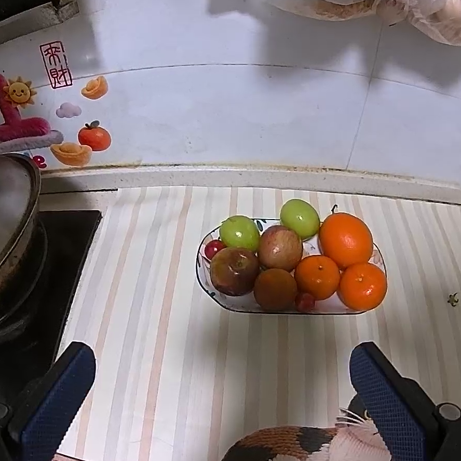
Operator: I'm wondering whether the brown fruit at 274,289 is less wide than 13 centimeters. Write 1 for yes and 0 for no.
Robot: 1
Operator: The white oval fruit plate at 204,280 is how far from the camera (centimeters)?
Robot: 42.4
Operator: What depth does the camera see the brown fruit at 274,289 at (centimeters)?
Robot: 37.7
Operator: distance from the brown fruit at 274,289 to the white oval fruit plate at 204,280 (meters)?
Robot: 0.098
